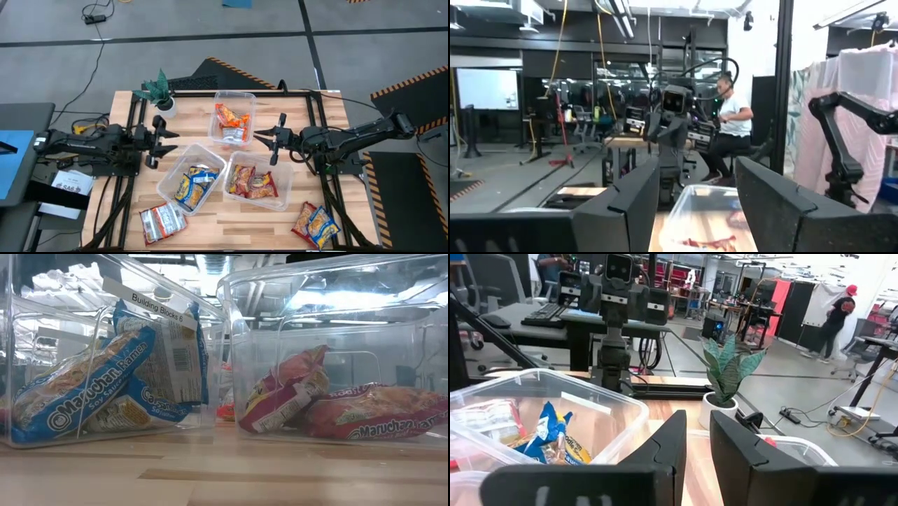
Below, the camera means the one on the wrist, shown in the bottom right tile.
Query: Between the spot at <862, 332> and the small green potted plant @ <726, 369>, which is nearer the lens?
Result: The small green potted plant @ <726, 369>
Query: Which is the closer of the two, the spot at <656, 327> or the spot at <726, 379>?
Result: The spot at <726, 379>
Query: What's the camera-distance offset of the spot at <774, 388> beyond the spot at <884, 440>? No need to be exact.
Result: 0.9 metres
